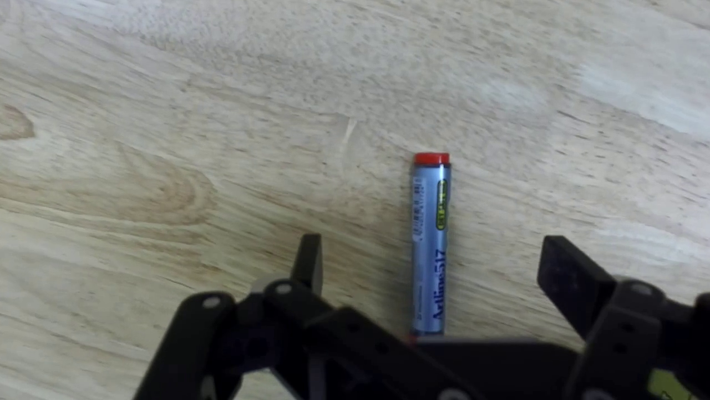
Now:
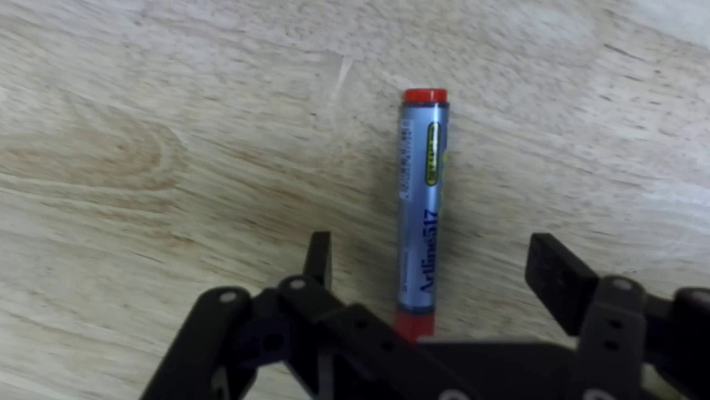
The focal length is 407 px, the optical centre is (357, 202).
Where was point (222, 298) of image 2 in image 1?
on the gripper
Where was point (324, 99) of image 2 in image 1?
[333, 151]
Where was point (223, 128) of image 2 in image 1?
[249, 173]
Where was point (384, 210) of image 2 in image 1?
[382, 243]
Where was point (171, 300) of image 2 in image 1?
hidden
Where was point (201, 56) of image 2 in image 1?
[233, 116]
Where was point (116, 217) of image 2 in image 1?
[153, 248]
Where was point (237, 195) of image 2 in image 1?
[258, 229]
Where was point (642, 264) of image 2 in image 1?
hidden
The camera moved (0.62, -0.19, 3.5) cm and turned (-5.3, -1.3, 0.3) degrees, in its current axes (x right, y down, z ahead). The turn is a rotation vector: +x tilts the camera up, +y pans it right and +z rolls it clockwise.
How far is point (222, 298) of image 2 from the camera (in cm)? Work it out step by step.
Match in image 1: it moves with the camera, so can't triangulate
Depth by eye ≈ 10.8 cm
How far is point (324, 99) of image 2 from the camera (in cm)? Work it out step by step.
Match in image 1: (333, 151)
Lens distortion: small
Corrected for the turn = (333, 151) rotated by (5.3, 1.3, -0.3) degrees = (342, 112)
Parallax in x = 342 - 324 = 18 px
Pixels from centre = 342 - 357 = -15 px
Depth = (focal length * move right - pixels from centre * move ahead) / parallax = (407 * 0.62 - (-15) * 3.5) / 18 = (252.34 - (-52.5)) / 18 = 304.84 / 18 = 16.9 cm
